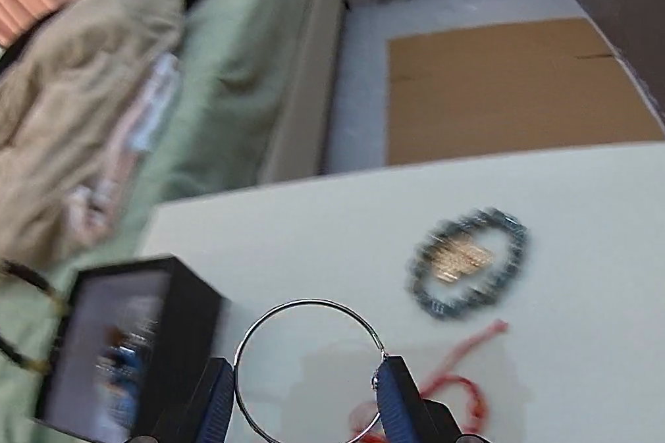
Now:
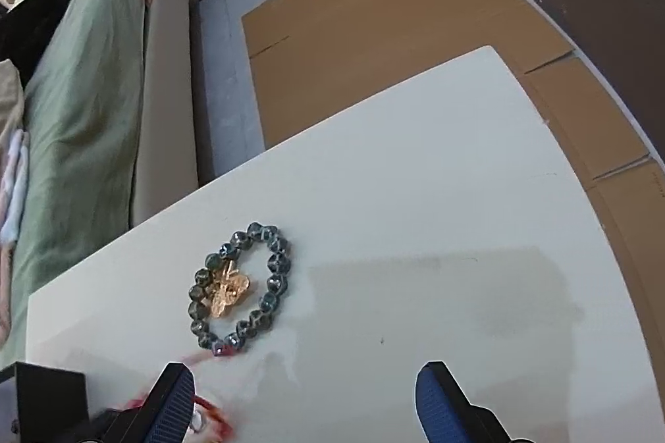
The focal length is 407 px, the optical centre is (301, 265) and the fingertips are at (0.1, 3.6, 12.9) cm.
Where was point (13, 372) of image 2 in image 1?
[161, 268]
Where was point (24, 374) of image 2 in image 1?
[178, 274]
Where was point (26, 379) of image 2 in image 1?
[178, 280]
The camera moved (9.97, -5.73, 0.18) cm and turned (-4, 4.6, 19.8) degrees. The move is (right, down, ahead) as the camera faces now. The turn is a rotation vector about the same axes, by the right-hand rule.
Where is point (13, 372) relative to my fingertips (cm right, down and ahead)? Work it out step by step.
Match in image 1: (161, 268)
Lens distortion: too large to triangulate
Depth: about 22.5 cm
Right of the camera: about -20.2 cm
Down from the camera: about 7.4 cm
From the fingertips = (right, down, depth) - fingertips = (-20.2, 7.4, 22.5) - (0.1, 3.6, 12.9) = (-20.3, 3.8, 9.6) cm
Is that point where the fingertips would close? no
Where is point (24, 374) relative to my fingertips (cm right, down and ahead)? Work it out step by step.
Match in image 1: (178, 274)
Lens distortion: too large to triangulate
Depth: about 21.8 cm
Right of the camera: about -18.5 cm
Down from the camera: about 7.3 cm
From the fingertips = (right, down, depth) - fingertips = (-18.5, 7.3, 21.8) - (0.1, 3.6, 12.9) = (-18.6, 3.7, 8.9) cm
Is that point where the fingertips would close? no
